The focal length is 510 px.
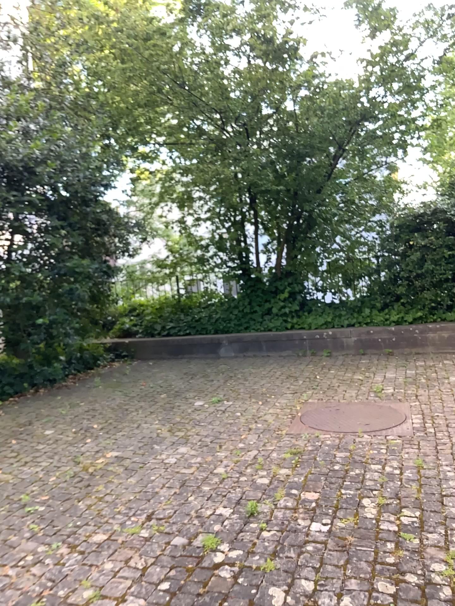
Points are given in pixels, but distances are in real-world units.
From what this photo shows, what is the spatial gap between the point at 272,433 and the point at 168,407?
1.33 meters

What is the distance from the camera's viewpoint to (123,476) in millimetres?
3230

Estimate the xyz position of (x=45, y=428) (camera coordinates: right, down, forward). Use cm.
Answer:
(-155, 113, 434)

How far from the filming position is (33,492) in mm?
3043

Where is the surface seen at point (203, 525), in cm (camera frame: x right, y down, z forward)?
(-11, 114, 253)

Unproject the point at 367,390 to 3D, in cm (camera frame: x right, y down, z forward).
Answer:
(135, 90, 488)

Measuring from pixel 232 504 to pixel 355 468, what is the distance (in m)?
0.82

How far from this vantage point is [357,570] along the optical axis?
208 centimetres

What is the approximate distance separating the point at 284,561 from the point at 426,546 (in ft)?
2.07

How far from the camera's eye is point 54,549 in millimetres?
2393

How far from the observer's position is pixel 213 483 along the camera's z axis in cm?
304

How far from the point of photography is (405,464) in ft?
10.1

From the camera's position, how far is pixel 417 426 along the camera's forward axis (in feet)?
12.2

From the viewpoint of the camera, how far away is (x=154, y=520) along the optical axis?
2609 mm

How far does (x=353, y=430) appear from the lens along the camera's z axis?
376 centimetres
